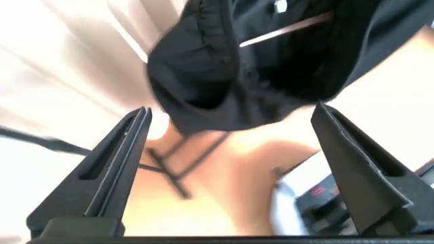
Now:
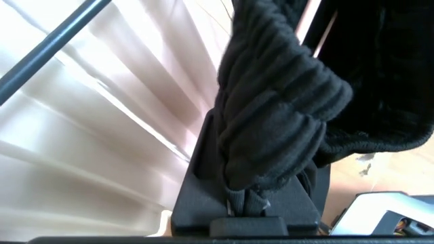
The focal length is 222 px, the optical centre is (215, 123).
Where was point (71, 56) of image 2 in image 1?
out of view
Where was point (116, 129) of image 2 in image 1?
[102, 41]
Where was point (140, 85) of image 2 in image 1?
out of view
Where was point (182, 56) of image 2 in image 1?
out of view
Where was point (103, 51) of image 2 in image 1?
out of view
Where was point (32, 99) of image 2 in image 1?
out of view
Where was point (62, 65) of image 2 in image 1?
out of view
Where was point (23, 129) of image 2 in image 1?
out of view
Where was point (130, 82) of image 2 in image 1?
out of view
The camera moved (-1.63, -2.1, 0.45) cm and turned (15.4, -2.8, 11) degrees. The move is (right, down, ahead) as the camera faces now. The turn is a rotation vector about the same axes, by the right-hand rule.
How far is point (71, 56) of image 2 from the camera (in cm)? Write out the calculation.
Same point in image 1: out of view, so can't triangulate
Depth ~ 59.4 cm
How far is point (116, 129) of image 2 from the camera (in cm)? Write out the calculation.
Same point in image 1: (102, 41)
Lens distortion: small
Corrected for the turn = (102, 41) rotated by (-15.4, 2.8, -11) degrees = (113, 125)
Shift in y = 125 - 129 = -4 px, too small to triangulate
Depth ~ 79.4 cm
